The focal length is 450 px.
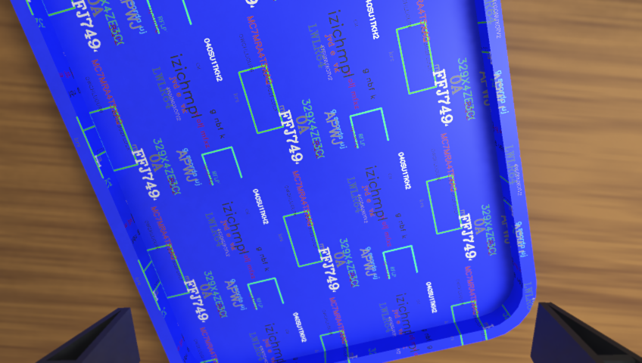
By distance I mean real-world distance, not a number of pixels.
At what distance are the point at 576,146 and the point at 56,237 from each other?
257mm

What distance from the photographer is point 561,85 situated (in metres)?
0.204

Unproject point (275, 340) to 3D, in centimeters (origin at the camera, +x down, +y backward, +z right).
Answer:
(8.5, -24.1, -2.4)

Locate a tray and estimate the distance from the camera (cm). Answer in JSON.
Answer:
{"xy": [300, 169], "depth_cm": 21.2}

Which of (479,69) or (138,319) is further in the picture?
(138,319)

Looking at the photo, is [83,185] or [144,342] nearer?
[83,185]

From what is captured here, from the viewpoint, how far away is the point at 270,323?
0.780 ft

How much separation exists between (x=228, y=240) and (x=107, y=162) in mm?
67

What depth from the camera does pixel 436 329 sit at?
23.7cm

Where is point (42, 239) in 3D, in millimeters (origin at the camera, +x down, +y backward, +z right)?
(29, -225, -140)

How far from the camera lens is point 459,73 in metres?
0.199

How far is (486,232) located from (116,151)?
0.182 metres

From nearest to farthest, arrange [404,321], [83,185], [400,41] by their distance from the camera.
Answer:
[400,41]
[83,185]
[404,321]

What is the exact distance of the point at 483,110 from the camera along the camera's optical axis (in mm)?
204

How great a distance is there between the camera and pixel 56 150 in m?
0.212

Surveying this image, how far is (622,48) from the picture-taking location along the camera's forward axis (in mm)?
199

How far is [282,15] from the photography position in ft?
0.627

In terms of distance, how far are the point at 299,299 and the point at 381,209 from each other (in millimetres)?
65
